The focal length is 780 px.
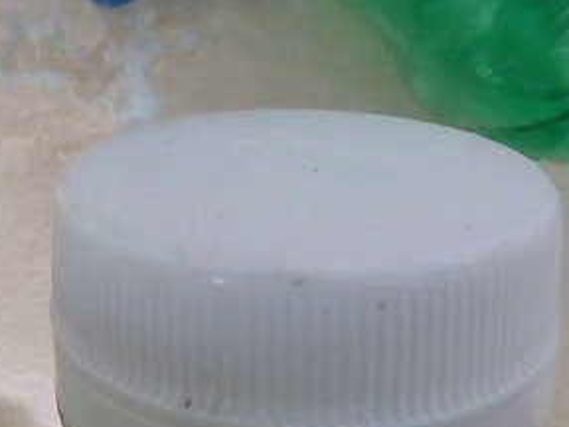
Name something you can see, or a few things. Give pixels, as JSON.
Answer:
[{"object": "white-capped clear bottle", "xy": [303, 259]}]

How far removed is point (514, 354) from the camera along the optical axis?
66mm

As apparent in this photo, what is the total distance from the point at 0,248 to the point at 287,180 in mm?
133

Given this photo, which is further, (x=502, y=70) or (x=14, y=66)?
(x=14, y=66)

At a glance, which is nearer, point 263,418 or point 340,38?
point 263,418

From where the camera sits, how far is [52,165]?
7.29 inches

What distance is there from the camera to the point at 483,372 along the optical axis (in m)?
0.064

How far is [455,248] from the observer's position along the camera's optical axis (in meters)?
0.062

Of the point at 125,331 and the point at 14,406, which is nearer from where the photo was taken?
the point at 125,331

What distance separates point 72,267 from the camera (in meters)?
0.067

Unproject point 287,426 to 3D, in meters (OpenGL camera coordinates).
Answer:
(0.000, -0.017, -0.061)

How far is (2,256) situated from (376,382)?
148 mm

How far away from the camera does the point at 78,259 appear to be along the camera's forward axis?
0.216 ft

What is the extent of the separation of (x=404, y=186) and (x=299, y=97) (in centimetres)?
11.0

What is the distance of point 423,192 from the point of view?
73mm

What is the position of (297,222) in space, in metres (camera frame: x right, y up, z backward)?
(0.001, -0.001, -0.066)

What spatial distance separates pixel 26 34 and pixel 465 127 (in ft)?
0.338

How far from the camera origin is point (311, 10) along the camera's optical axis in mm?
179
